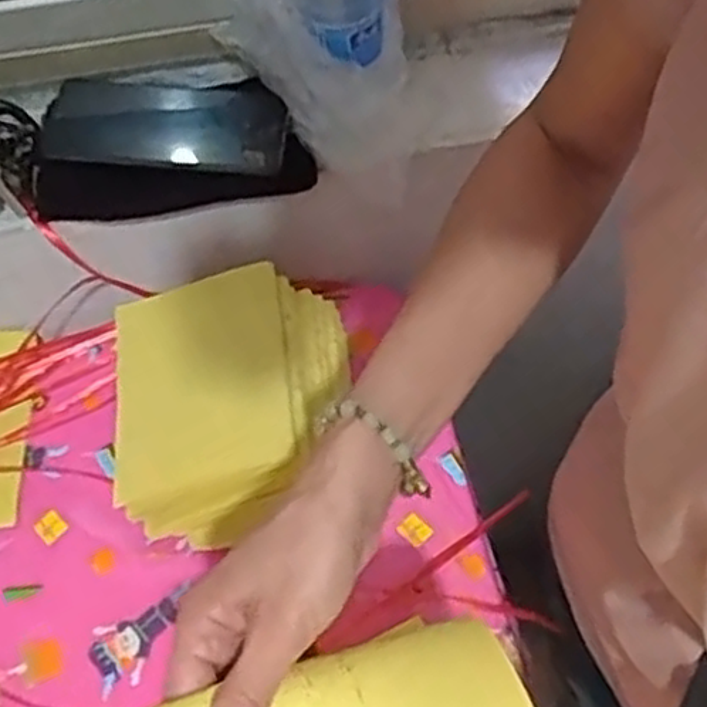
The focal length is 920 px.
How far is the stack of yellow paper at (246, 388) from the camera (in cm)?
64.8
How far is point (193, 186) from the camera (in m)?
0.659
